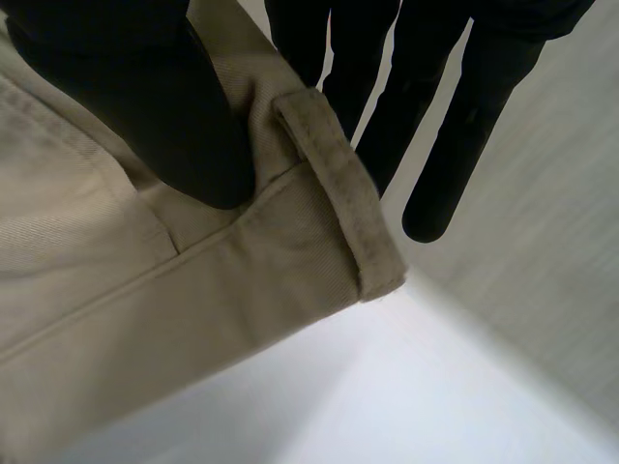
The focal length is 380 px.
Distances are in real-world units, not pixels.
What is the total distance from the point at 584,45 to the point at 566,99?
0.204 feet

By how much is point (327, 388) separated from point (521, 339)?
31.8 cm

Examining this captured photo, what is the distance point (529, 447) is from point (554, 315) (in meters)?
0.18

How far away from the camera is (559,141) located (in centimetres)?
49.8

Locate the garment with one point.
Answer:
(146,319)

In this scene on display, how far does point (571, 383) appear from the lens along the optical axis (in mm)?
542

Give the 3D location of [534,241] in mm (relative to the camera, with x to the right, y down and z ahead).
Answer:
(323, 17, 536)

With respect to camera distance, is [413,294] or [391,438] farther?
[413,294]

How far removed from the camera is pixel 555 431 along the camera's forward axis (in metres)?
0.54

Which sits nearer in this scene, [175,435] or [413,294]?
[175,435]

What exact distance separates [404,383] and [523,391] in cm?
24.0

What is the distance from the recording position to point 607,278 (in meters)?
0.50

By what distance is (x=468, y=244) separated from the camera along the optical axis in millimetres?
581

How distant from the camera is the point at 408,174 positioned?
2.000 ft

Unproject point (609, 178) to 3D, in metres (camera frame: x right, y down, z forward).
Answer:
(0.385, -0.064, 0.478)

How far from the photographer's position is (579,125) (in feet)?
1.58

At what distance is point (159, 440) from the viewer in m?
0.46

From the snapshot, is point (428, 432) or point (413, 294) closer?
point (428, 432)
